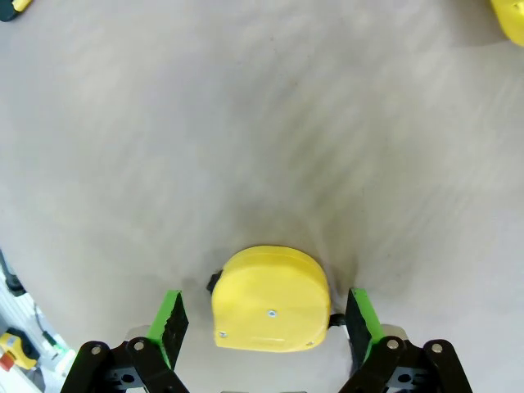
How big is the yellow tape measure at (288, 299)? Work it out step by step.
Actual size ≈ 5.5 cm
Edges: (211, 299), (330, 299)
Size in the image = 330 - 211 = 119 px
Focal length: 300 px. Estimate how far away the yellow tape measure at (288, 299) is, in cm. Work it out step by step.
Depth = focal length · actual size / size in the image = 300 · 5.5 / 119 = 13.9 cm
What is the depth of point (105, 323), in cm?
18.5
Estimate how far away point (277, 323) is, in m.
0.135
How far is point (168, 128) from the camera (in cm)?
12.8
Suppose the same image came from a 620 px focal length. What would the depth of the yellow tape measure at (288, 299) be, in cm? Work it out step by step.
Depth = focal length · actual size / size in the image = 620 · 5.5 / 119 = 28.7 cm
